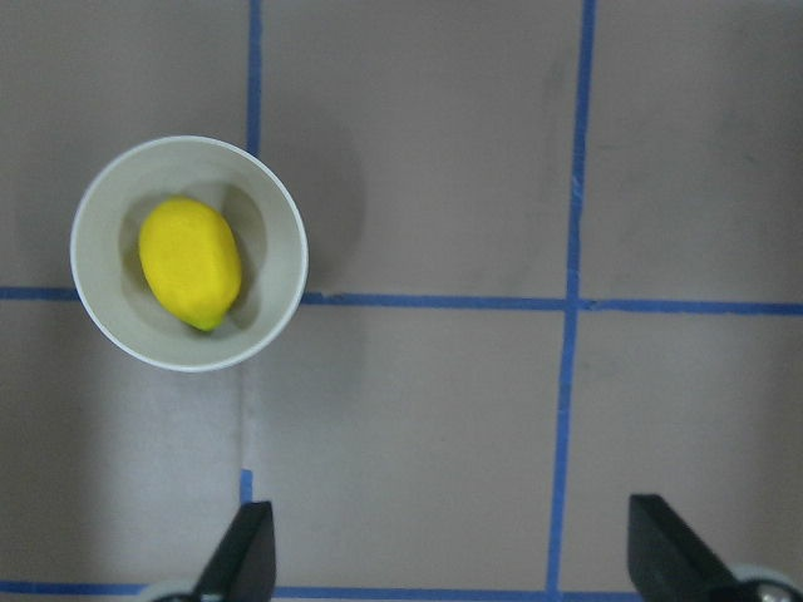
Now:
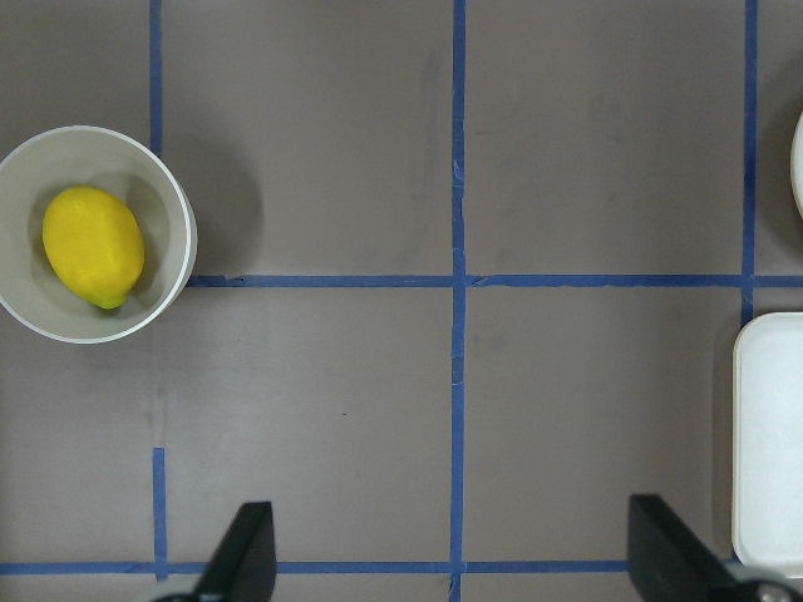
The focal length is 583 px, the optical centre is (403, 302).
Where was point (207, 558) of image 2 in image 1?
[296, 583]
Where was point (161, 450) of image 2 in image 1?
[249, 473]
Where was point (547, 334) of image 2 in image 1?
[661, 363]
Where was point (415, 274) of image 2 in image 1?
[525, 296]
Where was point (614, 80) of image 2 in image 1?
[749, 94]
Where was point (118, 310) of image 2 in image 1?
[213, 330]
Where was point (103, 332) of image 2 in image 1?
[203, 356]
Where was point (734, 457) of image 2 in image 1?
out of view
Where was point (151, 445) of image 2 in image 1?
[238, 467]
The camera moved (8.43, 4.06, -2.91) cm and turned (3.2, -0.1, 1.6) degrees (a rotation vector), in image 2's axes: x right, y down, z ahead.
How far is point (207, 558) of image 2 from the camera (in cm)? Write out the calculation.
Match in image 1: (296, 583)
Lens distortion: small
Without the rotation = (296, 583) rotated by (-3.2, 0.1, -1.6) degrees = (302, 627)
Disparity in x = 302 - 207 = 95 px
Pixels from centre = 302 - 403 = -101 px
Depth = (focal length * move right - pixels from centre * move ahead) / disparity = (583 * 8.43 - (-101) * (-2.91)) / 95 = (4914.69 - 293.91) / 95 = 4620.78 / 95 = 48.6 cm
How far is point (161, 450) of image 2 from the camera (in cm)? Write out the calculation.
Match in image 1: (249, 473)
Lens distortion: small
Without the rotation = (249, 473) rotated by (-3.2, 0.1, -1.6) degrees = (253, 513)
Disparity in x = 253 - 161 = 92 px
Pixels from centre = 253 - 403 = -150 px
Depth = (focal length * move right - pixels from centre * move ahead) / disparity = (583 * 8.43 - (-150) * (-2.91)) / 92 = (4914.69 - 436.5) / 92 = 4478.19 / 92 = 48.7 cm
